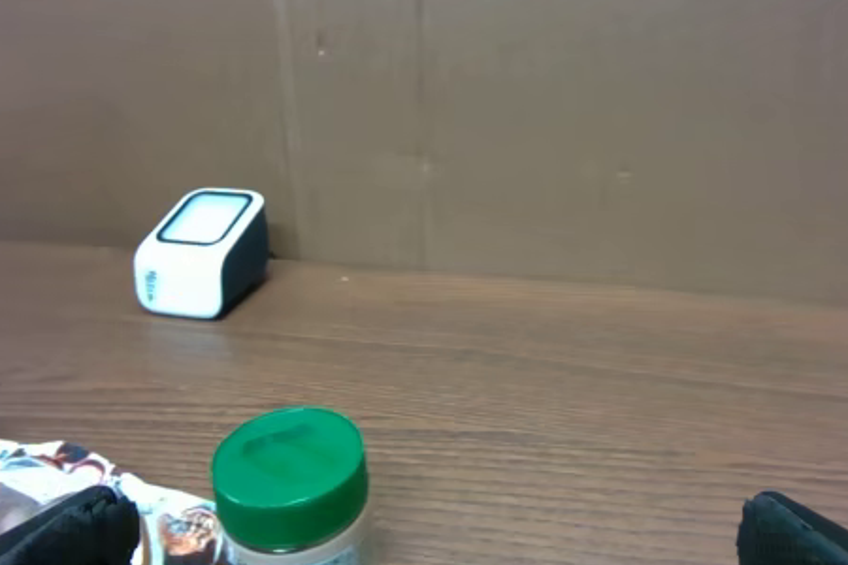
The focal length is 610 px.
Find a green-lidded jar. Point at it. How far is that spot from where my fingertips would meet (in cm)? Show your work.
Where the fingertips would meet: pixel (447, 521), depth ≈ 9.5 cm
Green-lidded jar: pixel (289, 462), depth ≈ 26.0 cm
Ahead = object depth - fingertip depth = 26.0 - 9.5 = 16.5 cm
Right of the fingertips ≈ -6.8 cm
Down from the fingertips ≈ 3.6 cm
Straight-line distance = √(ahead² + right² + down²) = √(16.5² + (-6.8)² + 3.6²) = 18.2 cm
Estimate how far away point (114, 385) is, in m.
0.462
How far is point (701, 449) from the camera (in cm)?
38.8
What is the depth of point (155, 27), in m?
0.619
